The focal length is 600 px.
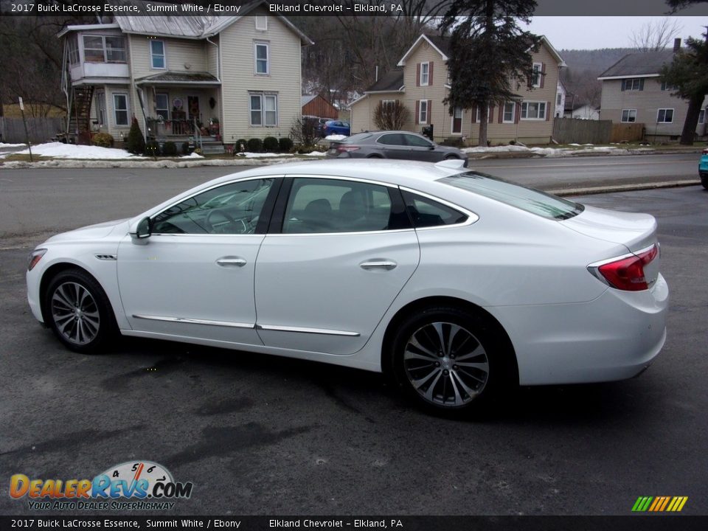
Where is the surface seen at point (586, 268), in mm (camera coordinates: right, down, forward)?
(1325, 15, 3443)

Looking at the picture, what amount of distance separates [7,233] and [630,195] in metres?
13.1

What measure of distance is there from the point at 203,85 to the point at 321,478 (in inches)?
1336

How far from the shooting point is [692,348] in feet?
16.2

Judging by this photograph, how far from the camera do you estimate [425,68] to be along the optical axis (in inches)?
1758

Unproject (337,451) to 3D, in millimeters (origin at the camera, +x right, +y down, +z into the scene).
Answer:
(-96, 1073, 3484)

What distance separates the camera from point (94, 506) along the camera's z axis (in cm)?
303

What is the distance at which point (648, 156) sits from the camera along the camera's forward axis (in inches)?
1336

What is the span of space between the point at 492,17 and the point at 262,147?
15477mm

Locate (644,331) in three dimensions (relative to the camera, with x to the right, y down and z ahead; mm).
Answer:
(1686, 382, 3504)

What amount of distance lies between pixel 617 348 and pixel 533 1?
36.4 metres

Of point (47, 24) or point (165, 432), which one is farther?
point (47, 24)

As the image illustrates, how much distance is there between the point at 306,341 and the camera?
4156 millimetres

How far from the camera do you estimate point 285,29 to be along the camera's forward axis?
3556cm

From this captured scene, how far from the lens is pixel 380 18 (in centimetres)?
5800

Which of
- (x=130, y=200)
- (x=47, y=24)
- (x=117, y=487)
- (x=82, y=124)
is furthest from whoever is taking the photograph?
(x=47, y=24)

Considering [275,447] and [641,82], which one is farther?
[641,82]

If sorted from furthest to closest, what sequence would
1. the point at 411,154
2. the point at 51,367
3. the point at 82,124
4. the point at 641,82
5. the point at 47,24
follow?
the point at 641,82 → the point at 47,24 → the point at 82,124 → the point at 411,154 → the point at 51,367

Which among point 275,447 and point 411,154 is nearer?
point 275,447

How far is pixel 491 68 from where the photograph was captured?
35156 mm

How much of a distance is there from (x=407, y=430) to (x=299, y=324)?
1022 millimetres

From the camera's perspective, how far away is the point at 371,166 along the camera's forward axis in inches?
173

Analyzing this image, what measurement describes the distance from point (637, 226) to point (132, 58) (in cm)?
3386
